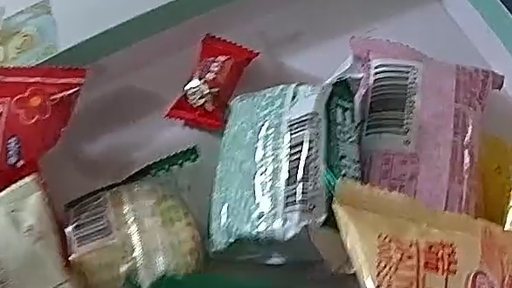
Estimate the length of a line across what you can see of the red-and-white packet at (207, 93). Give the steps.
True size ≈ 4.1 cm
Endpoints: (192, 125), (232, 42)
Size in pixels = √((232 − 192)² + (125 − 42)²) = 92 px
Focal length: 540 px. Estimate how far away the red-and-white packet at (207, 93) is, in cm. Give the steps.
Distance = focal length × true size / size in pixels = 540 × 4.1 / 92 = 24.1 cm
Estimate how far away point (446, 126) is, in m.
0.17
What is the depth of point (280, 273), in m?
0.17
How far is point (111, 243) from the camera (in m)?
0.19
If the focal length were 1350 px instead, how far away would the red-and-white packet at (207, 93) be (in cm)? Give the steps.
Distance = focal length × true size / size in pixels = 1350 × 4.1 / 92 = 60.2 cm
